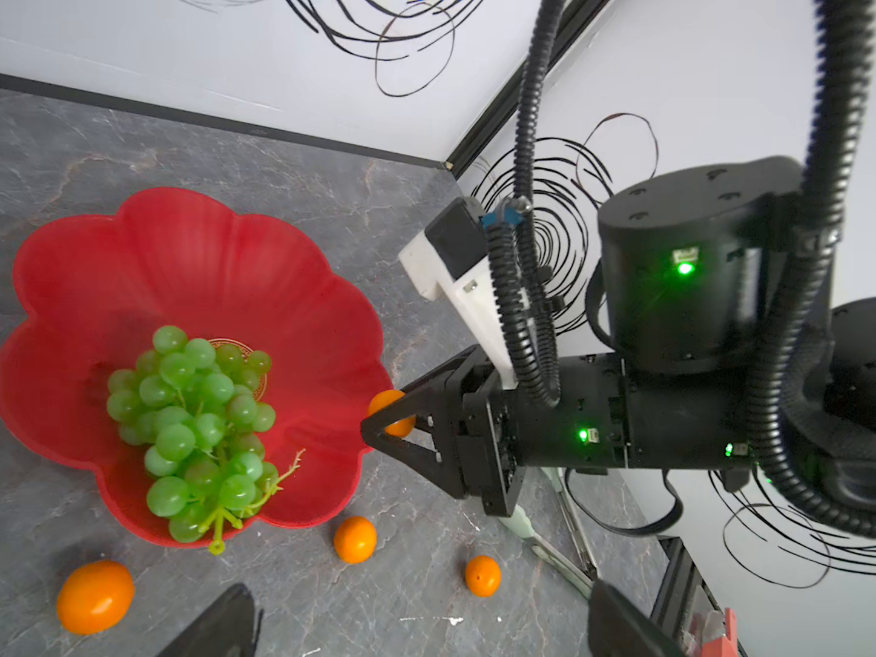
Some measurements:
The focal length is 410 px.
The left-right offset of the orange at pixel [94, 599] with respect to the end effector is one hundred sixty-six millimetres left.
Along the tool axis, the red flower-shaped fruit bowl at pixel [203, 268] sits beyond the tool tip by two hundred seventy-three millimetres.
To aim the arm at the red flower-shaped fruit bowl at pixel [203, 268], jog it one hundred seventy-six millimetres left and seven millimetres up.
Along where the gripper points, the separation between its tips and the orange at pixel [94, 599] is seventy-six millimetres.
